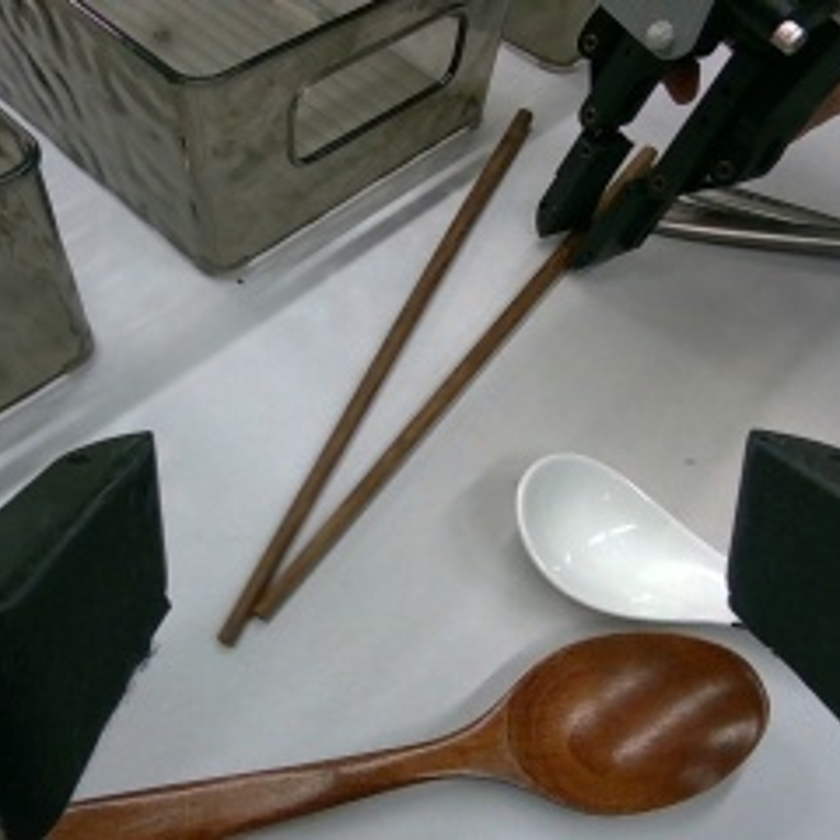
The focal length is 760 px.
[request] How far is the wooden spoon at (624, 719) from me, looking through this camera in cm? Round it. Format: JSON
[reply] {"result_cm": 18}
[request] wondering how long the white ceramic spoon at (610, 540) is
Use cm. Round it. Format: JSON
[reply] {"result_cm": 6}
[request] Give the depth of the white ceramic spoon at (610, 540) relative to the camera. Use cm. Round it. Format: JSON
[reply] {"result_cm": 21}
